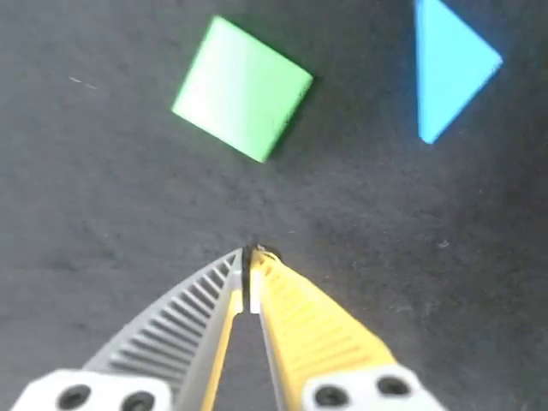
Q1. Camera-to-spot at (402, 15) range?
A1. Around 12.7 cm.

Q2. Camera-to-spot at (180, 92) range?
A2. Around 14.4 cm.

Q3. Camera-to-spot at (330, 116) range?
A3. Around 13.6 cm.

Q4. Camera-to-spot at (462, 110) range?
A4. Around 13.4 cm.

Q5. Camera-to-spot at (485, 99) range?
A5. Around 13.2 cm.

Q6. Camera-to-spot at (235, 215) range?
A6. Around 15.6 cm.

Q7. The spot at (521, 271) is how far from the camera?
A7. Around 15.6 cm.

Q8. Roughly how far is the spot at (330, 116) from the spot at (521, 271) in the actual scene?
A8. Around 10.0 cm.

